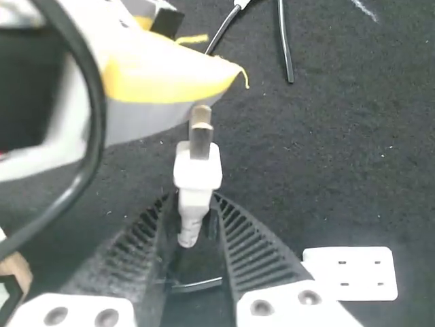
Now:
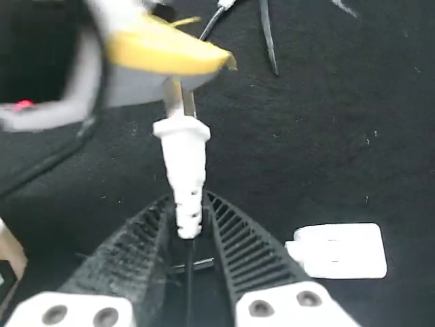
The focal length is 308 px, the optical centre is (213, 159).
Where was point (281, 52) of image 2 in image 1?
[295, 57]
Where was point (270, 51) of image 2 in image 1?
[284, 57]
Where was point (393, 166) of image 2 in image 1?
[409, 182]
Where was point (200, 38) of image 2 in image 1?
[212, 42]
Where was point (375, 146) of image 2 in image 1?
[391, 159]
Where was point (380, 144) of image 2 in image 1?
[396, 158]
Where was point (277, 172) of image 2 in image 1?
[288, 187]
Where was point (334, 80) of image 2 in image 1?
[350, 88]
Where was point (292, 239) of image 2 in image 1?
[301, 258]
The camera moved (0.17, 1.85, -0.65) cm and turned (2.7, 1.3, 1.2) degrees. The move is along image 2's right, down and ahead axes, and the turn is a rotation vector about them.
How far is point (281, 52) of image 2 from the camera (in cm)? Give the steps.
Match in image 1: (295, 57)
Lens distortion: small
With the camera's turn undone = (295, 57) rotated by (-2.7, -1.3, -1.2) degrees = (284, 72)
Shift in y = 72 − 52 = 20 px
Pixels from centre = 72 − 159 = -87 px
Depth = (focal length × move down − pixels from centre × move ahead) ÷ shift = (308 × 1.85 − (-87) × (-0.65)) ÷ 20 = (569.8 − 56.55) ÷ 20 = 513.25 ÷ 20 = 25.7 cm
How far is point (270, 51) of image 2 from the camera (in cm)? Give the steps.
Match in image 1: (284, 57)
Lens distortion: small
With the camera's turn undone = (284, 57) rotated by (-2.7, -1.3, -1.2) degrees = (274, 72)
Shift in y = 72 − 51 = 21 px
Pixels from centre = 72 − 159 = -87 px
Depth = (focal length × move down − pixels from centre × move ahead) ÷ shift = (308 × 1.85 − (-87) × (-0.65)) ÷ 21 = (569.8 − 56.55) ÷ 21 = 513.25 ÷ 21 = 24.4 cm
